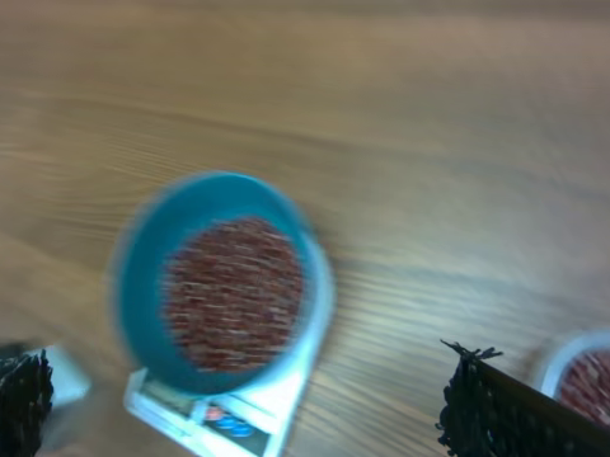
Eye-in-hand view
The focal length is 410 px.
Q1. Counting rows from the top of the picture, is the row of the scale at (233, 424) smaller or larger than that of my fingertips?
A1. Larger

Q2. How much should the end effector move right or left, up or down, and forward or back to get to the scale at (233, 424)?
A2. 1.8 centimetres to the left, then 22.9 centimetres down, then 17.7 centimetres forward

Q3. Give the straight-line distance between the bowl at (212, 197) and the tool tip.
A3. About 26.9 centimetres

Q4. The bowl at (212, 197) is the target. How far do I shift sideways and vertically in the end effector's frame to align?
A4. 3.6 centimetres to the left, then 5.3 centimetres down

